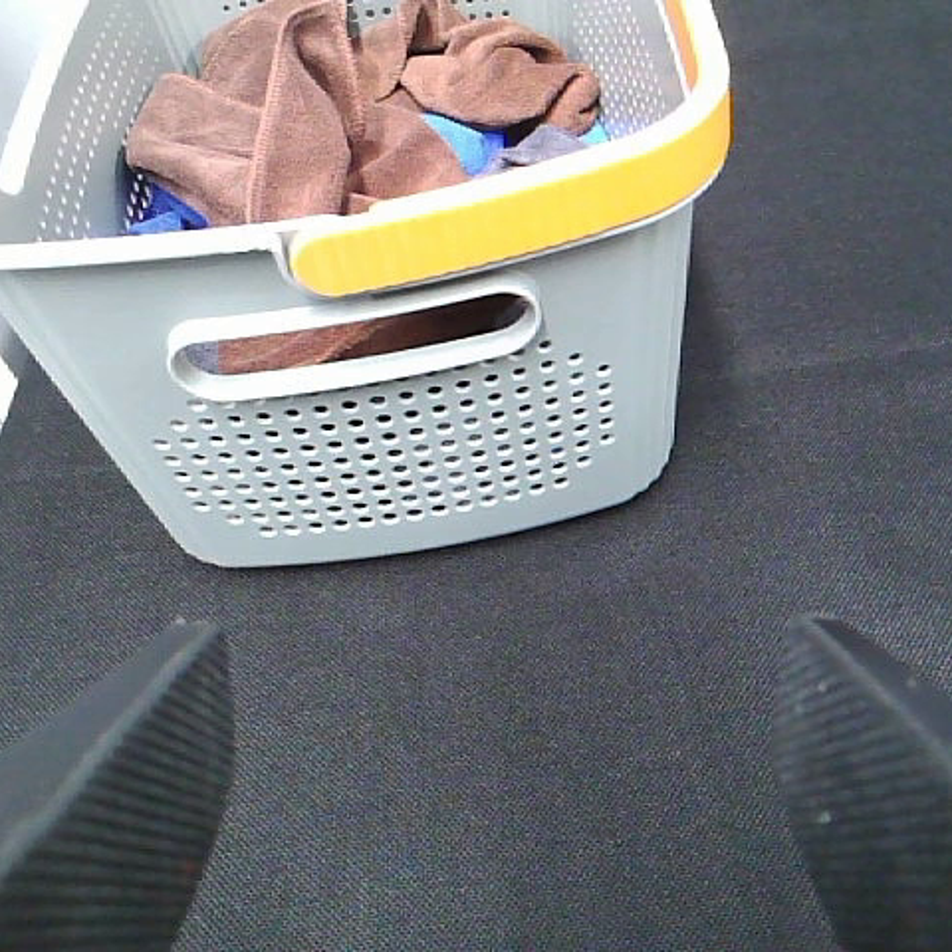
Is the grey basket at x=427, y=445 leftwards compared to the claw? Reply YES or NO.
YES.

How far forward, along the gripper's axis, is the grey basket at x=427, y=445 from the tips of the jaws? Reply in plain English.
The grey basket at x=427, y=445 lies ahead of the gripper tips, along the gripper axis, by 242 millimeters.

